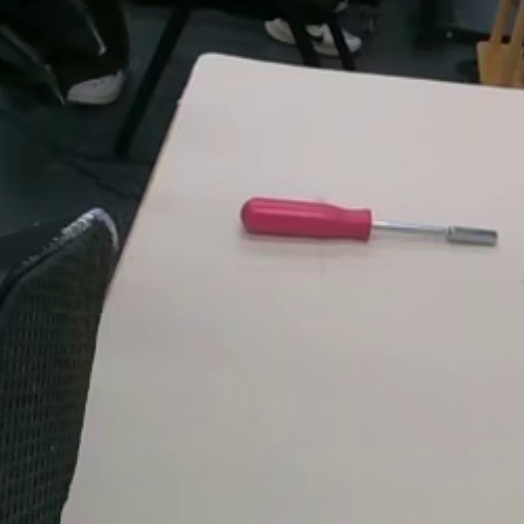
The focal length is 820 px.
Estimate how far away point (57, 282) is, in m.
0.083
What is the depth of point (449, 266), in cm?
54.3
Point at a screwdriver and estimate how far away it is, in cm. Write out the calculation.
Pixel: (268, 216)
Opposite edges: (241, 215), (495, 232)
Size in the image = sqrt((495 - 241)^2 + (232 - 215)^2) = 255 px
Actual size ≈ 17.5 cm
Distance = focal length * actual size / size in the image = 820 * 17.5 / 255 = 56.3 cm
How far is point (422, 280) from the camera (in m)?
0.528
